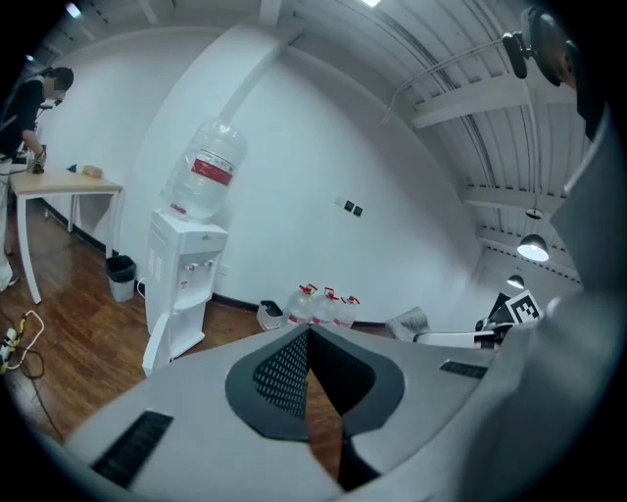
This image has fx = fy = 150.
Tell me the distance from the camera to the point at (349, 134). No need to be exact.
I'd say 119 cm.
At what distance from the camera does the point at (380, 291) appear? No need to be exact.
The depth is 177 cm.
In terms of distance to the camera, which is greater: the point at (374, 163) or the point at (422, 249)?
The point at (422, 249) is the more distant one.
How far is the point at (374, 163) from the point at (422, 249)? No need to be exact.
Best guess: 140 cm.
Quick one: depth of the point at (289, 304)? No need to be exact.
Approximately 140 cm.
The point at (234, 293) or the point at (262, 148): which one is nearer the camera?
The point at (262, 148) is nearer.
